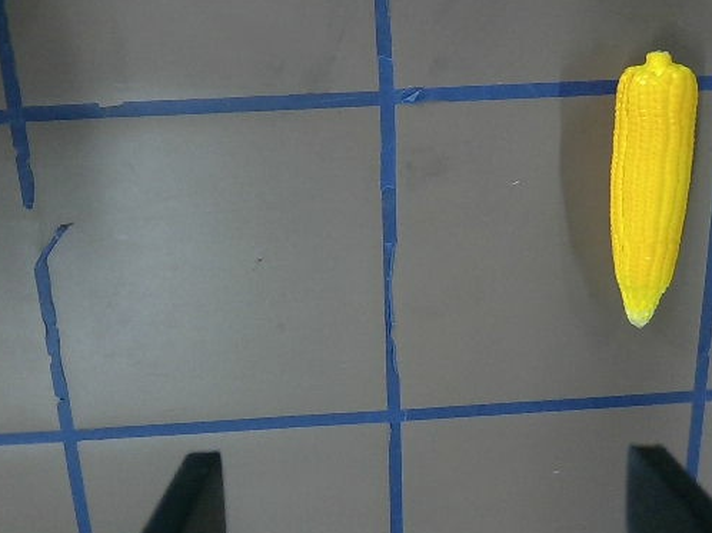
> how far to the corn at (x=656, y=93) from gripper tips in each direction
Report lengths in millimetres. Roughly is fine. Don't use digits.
One hundred sixty-two millimetres to the right, one hundred twelve millimetres up, two hundred sixty-four millimetres forward
